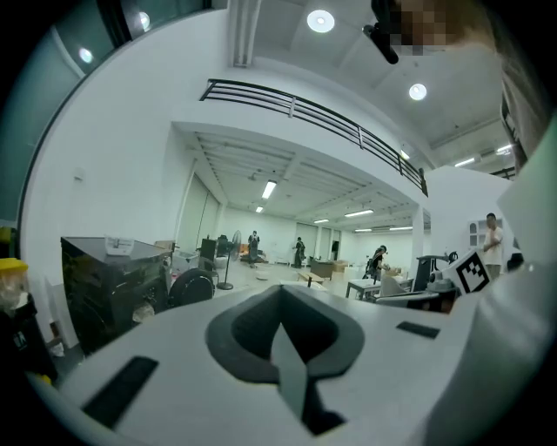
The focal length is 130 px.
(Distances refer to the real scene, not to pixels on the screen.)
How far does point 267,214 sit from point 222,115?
173.24 inches

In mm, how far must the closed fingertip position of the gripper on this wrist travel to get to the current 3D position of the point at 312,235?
5729

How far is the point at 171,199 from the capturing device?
1858 mm

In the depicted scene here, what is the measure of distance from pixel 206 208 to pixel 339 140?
425.9 centimetres

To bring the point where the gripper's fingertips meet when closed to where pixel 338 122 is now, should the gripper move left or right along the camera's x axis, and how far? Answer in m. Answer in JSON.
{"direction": "right", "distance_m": 1.171}

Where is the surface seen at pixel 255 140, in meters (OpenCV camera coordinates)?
(-0.333, -1.166, 1.684)

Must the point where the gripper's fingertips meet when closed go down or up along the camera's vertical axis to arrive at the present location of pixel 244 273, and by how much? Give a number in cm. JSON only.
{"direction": "down", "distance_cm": 168.0}

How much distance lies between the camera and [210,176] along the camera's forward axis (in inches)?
133.50

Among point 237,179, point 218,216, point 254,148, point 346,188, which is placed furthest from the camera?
point 218,216

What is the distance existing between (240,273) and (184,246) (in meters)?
1.925

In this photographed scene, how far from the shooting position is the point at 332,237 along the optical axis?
5506 millimetres

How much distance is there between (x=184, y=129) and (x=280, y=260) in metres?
5.222

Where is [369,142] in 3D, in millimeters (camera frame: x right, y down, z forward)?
(1984, -1746, 2268)

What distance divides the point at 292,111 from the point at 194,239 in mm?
4018

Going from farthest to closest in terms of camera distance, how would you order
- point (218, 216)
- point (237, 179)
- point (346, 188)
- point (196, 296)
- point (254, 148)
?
point (218, 216) > point (237, 179) > point (346, 188) > point (254, 148) > point (196, 296)

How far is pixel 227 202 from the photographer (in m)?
5.445

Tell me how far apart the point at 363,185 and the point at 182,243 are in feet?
15.214

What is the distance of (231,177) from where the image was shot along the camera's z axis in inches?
142.25

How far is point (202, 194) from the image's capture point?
3578mm

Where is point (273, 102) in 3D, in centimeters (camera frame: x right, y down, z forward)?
(-8.6, -205.9, 178.5)

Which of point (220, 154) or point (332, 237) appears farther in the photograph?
point (332, 237)

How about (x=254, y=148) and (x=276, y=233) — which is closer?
(x=254, y=148)

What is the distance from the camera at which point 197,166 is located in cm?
263.4

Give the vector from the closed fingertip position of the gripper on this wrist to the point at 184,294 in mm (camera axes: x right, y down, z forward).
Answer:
(-720, 496, 675)

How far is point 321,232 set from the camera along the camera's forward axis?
217.45 inches

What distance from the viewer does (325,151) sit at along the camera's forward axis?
1.729 m
